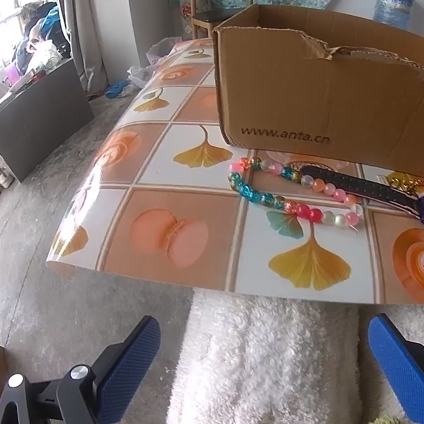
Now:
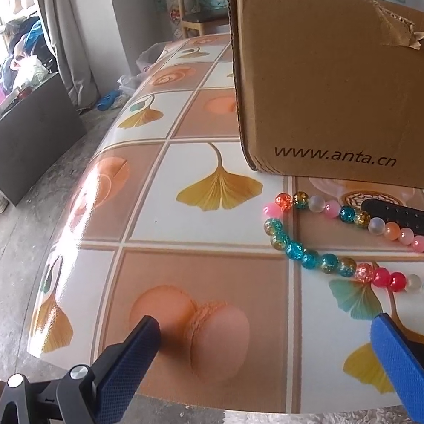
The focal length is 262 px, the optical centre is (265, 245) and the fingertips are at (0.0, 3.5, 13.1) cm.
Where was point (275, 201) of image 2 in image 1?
[237, 162]
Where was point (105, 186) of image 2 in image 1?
[122, 150]
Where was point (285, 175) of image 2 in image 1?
[249, 148]
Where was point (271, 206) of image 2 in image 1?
[234, 165]
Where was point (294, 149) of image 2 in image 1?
[254, 129]
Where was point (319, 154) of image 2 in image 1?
[272, 133]
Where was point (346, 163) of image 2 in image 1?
[292, 140]
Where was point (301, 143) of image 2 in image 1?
[259, 125]
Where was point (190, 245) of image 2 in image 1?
[178, 186]
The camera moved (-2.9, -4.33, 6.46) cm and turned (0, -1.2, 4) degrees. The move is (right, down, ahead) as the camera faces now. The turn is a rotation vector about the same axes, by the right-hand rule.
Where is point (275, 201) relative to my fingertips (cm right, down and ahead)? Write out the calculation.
In image 1: (237, 162)
Lens distortion: small
With the camera's turn undone = (237, 162) rotated by (0, 1.2, -4) degrees = (237, 164)
Disparity in x = 237 - 275 = -38 px
Pixels from centre = 237 - 265 = -28 px
Depth = (focal length * move right - pixels from centre * move ahead) / disparity = (262 * (-2.9) - (-28) * 6.46) / (-38) = (-759.8 - (-180.88)) / (-38) = -578.92 / (-38) = 15.2 cm
Right of the camera = (x - centre x) * depth / focal length = (275 - 265) * 15.2 / 262 = 0.6 cm
Down from the camera = (y - centre y) * depth / focal length = (201 - 245) * 15.2 / 262 = -2.6 cm
Offset = (right, down, depth) - fingertips = (0.6, -2.6, 15.2) - (0.0, 3.5, 13.1) = (0.6, -6.1, 2.1) cm
Would the fingertips close on that exact spot? no
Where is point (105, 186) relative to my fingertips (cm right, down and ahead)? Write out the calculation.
In image 1: (122, 150)
Lens distortion: too large to triangulate
Depth by eye: about 16.6 cm
Right of the camera: about -12.0 cm
Down from the camera: about -4.4 cm
Offset = (right, down, depth) - fingertips = (-12.0, -4.4, 16.6) - (0.0, 3.5, 13.1) = (-12.0, -7.9, 3.5) cm
Would the fingertips close on that exact spot? no
